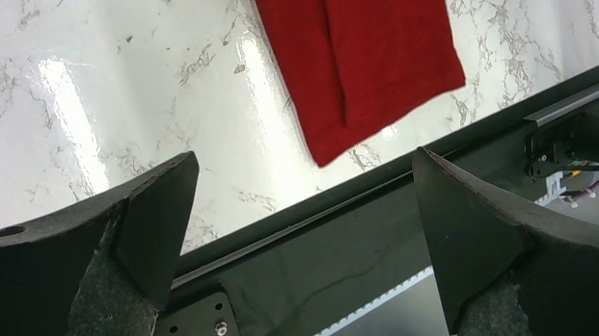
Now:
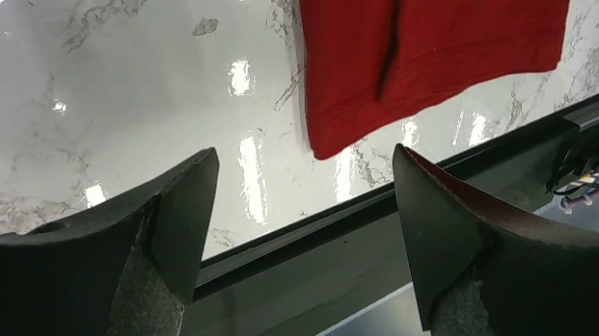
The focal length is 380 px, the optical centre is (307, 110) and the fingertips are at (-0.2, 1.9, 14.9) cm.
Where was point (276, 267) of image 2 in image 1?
[308, 233]
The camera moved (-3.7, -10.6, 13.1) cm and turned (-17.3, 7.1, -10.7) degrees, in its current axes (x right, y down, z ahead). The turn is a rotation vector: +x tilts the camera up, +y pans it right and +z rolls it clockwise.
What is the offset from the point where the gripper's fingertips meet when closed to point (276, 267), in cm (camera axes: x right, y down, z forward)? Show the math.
In image 1: (308, 233)
Lens distortion: small
With the camera's turn undone = (308, 233) rotated by (17.3, -7.1, 10.7) degrees = (250, 109)
Disparity in y = 109 - 267 = -158 px
Pixels from centre = 109 - 110 = -1 px
Depth = (focal length * move down - pixels from centre * move ahead) / disparity = (380 * (-10.6) - (-1) * 13.1) / (-158) = (-4028 - (-13.1)) / (-158) = -4014.9 / (-158) = 25.4 cm
Right of the camera = (x - centre x) * depth / focal length = (276 - 307) * 25.4 / 380 = -2.1 cm
Down from the camera = (y - centre y) * depth / focal length = (267 - 110) * 25.4 / 380 = 10.5 cm
Offset = (right, down, depth) - fingertips = (-2.1, 10.5, 25.4) - (-0.2, 1.9, 14.9) = (-1.9, 8.6, 10.5) cm
Would the fingertips close on that exact spot? no
